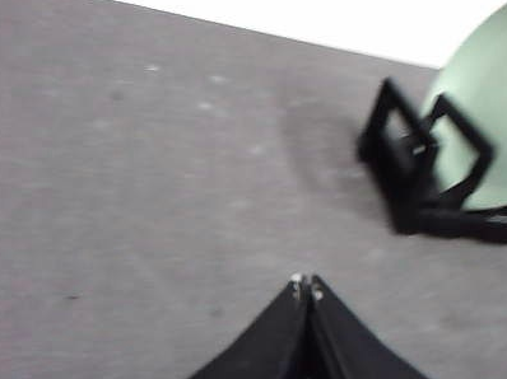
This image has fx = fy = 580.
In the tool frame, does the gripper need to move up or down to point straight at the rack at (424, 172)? Down
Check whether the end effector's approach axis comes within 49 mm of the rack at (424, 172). No
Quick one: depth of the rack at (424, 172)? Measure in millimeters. 411 mm
